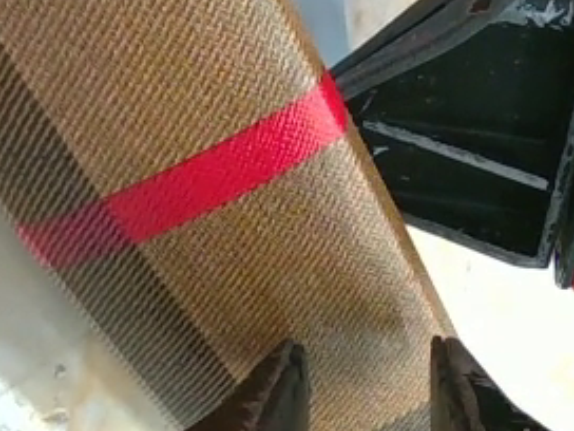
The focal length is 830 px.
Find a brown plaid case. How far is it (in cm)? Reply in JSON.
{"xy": [96, 24], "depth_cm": 11.9}
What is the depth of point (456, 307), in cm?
29.6
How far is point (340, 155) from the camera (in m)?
0.140
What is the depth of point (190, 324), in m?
0.142
